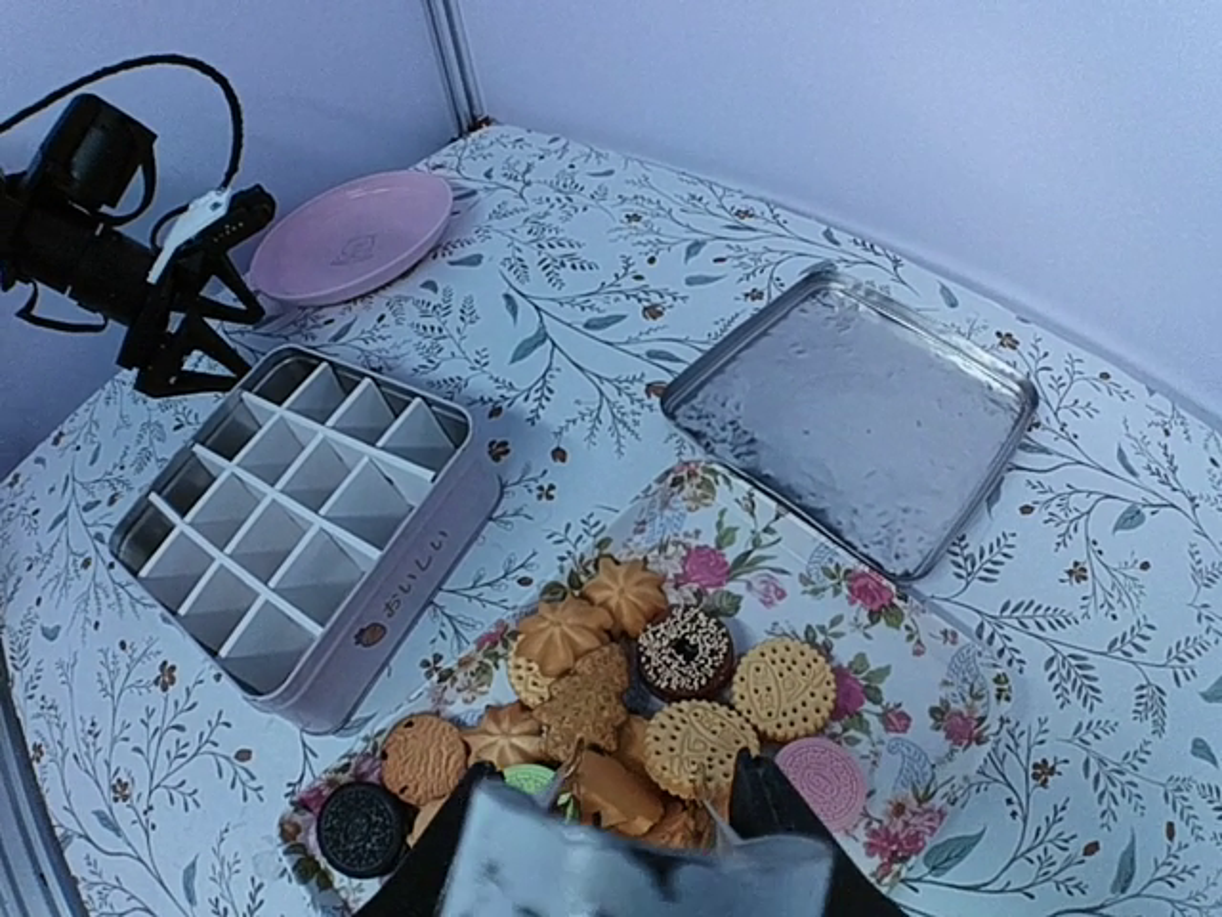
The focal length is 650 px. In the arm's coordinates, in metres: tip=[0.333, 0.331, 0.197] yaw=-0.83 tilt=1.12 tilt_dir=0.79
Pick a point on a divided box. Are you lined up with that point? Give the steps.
Divided box: pixel (298, 533)
Where the gripper would land if lowered straight down: (665, 852)
Offset right in the image: about -0.184 m
Offset up in the image: about 0.150 m
Image right, in the arm's axes = (cos(yaw), sin(yaw)) = (cos(-0.83), sin(-0.83)) = (0.675, -0.738)
Image up, in the arm's axes = (-sin(yaw), cos(yaw)) = (0.738, 0.675)
Move = offset right * image right + offset up * image up = -0.184 * (0.675, -0.738) + 0.150 * (0.738, 0.675) = (-0.014, 0.237) m
Target = tip + move = (0.333, 0.331) + (-0.014, 0.237) = (0.319, 0.568) m
Distance to move = sqrt((-0.014)^2 + 0.237^2) = 0.237 m
Lined up (within 0.02 m)? 0.237 >= 0.02, so no
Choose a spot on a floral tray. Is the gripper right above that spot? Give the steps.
Floral tray: pixel (923, 692)
Where the gripper would land if lowered straight down: (665, 852)
Offset right in the image: about 0.123 m
Offset up in the image: about 0.060 m
Image right, in the arm's axes = (cos(yaw), sin(yaw)) = (cos(-0.83), sin(-0.83)) = (0.675, -0.738)
Image up, in the arm's axes = (-sin(yaw), cos(yaw)) = (0.738, 0.675)
Move = offset right * image right + offset up * image up = 0.123 * (0.675, -0.738) + 0.060 * (0.738, 0.675) = (0.127, -0.050) m
Target = tip + move = (0.333, 0.331) + (0.127, -0.050) = (0.460, 0.281) m
Distance to move = sqrt(0.127^2 + (-0.050)^2) = 0.136 m
Lined up (within 0.02 m)? 0.136 >= 0.02, so no
